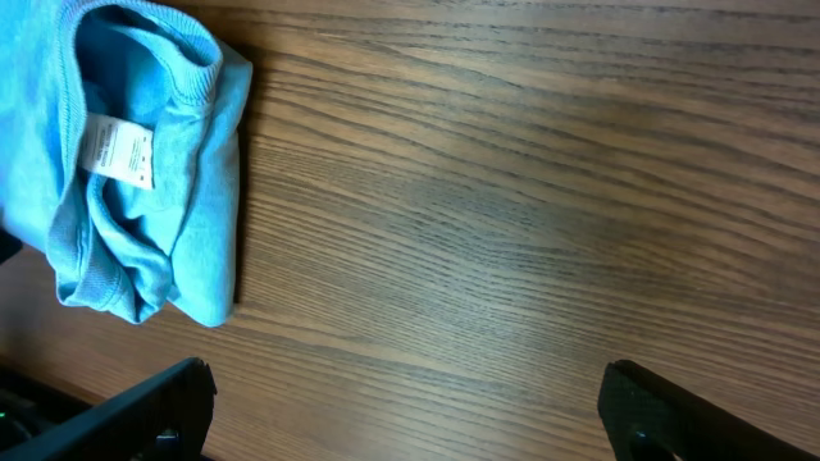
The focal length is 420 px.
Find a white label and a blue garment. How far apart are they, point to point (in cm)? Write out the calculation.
White label: at (115, 146), depth ≈ 18.4 cm
Blue garment: at (118, 58), depth ≈ 17.5 cm
Difference in the image plane ≈ 3.6 cm
Depth difference = 18.4 - 17.5 = 0.9 cm
Distance = √(difference in the image plane² + depth difference²) = √(3.6² + 0.9²) = 3.7 cm
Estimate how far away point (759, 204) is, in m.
0.154
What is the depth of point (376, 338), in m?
0.247
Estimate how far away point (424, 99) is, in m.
0.178
